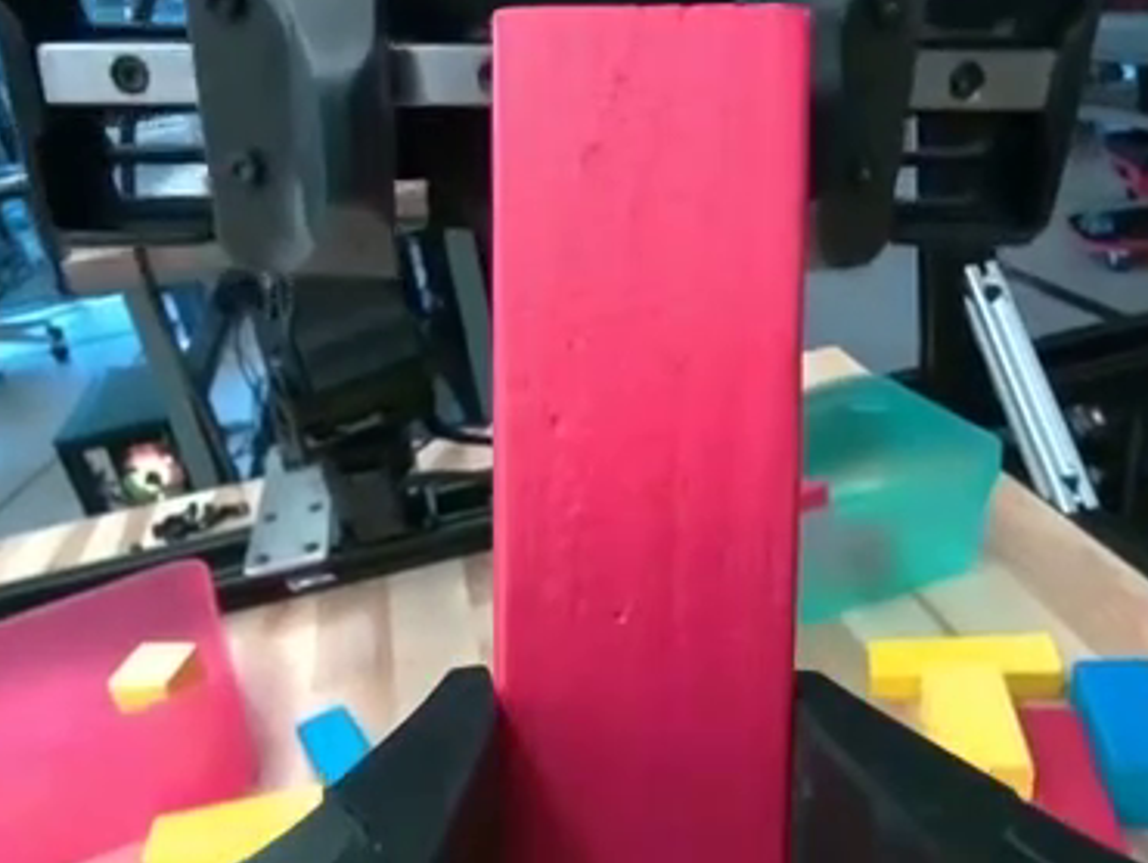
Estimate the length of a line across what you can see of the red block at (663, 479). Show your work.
True span: about 2.9 cm
Edges: (497, 479), (798, 479)
Apparent span = 798 - 497 = 301 px
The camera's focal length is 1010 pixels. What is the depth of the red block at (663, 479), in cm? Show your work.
Depth = focal length * true span / apparent span = 1010 * 2.9 / 301 = 9.7 cm
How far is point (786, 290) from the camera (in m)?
0.094
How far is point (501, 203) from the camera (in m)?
0.095
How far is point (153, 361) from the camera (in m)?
1.856
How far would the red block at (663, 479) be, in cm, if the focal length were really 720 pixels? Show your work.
Depth = focal length * true span / apparent span = 720 * 2.9 / 301 = 6.9 cm
